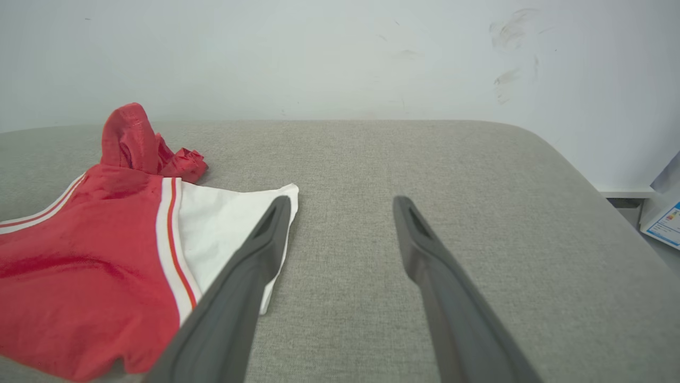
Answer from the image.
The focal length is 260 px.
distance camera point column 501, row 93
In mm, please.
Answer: 547 mm
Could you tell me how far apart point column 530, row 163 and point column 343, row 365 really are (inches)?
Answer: 13.2 in
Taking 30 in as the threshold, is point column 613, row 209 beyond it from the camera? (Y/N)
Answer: N
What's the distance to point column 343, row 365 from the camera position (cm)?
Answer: 16.8 cm
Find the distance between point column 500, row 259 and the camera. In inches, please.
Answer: 8.8 in
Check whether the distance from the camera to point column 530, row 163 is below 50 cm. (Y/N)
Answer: Y
